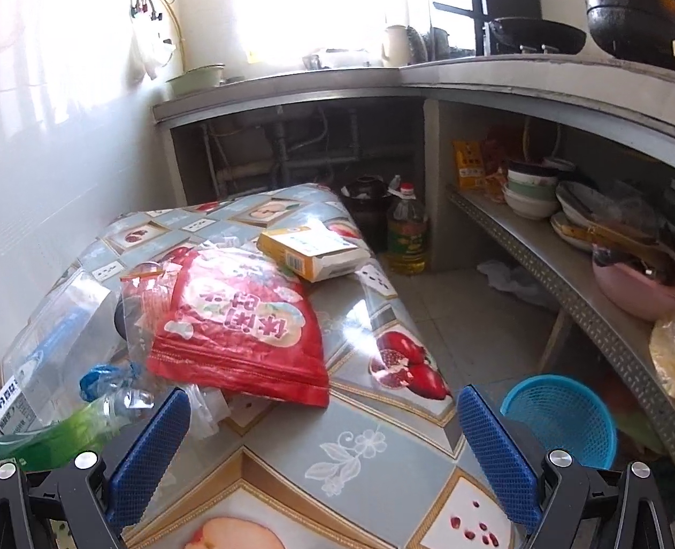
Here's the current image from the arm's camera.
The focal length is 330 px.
Which sits in front relative to the camera, the counter at 531,82 or the red snack bag at 243,328? red snack bag
Which of the blue basket at 558,419 and the oil bottle at 406,237 is at the front, depth-wise? blue basket
What's the distance to the point at 496,227 from the camera position? I need it in m. Just the number. 0.792
does the camera sit more than 0.3 m from the point at 148,527 No
whats closer to the camera the point at 335,85 or the point at 304,58 point at 335,85
which one is more distant the point at 136,327 or the point at 412,254 point at 412,254
Give the depth of the point at 254,23 relative to the camera. I need it in m. Just the number. 1.317
The red snack bag at 243,328 is how far from the oil bottle at 406,237? I need it in m. Just the number. 0.997
